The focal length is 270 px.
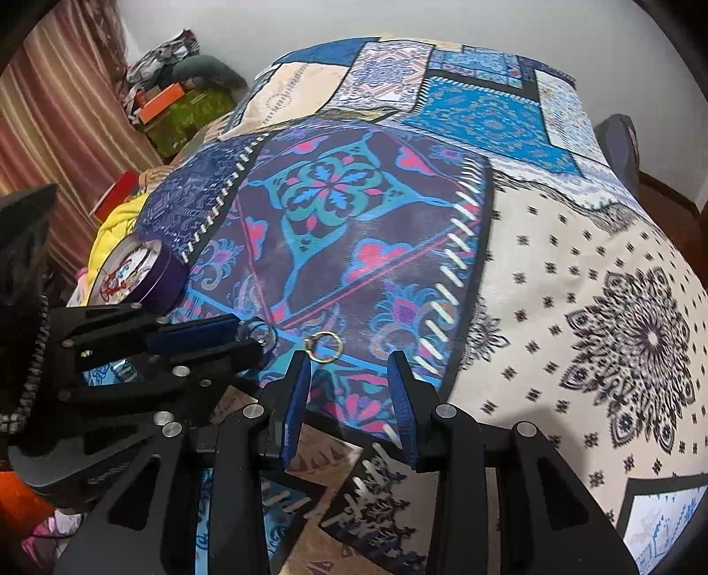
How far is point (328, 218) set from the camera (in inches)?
6.55

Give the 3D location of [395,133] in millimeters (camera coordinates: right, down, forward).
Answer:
(44, -139, 206)

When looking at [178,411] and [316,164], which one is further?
[316,164]

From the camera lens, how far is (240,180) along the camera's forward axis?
0.22 m

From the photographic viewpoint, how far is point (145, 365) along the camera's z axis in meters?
0.15

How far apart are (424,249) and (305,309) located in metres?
0.07

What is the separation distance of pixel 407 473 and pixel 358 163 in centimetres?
19.4

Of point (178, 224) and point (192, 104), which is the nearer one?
point (178, 224)

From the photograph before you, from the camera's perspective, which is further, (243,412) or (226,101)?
(226,101)

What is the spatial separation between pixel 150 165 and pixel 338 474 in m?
1.99

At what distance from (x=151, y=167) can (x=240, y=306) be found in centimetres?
187.5

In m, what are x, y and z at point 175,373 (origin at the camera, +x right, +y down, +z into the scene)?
(-0.071, 0.034, 0.095)

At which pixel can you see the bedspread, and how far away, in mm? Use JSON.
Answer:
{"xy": [553, 274], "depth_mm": 118}

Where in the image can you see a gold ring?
(324,346)

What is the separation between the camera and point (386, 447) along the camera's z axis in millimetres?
110

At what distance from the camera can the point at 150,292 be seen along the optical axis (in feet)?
0.51

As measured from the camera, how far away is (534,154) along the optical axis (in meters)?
0.26

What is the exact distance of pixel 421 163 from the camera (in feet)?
0.57

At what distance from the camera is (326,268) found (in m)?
0.16
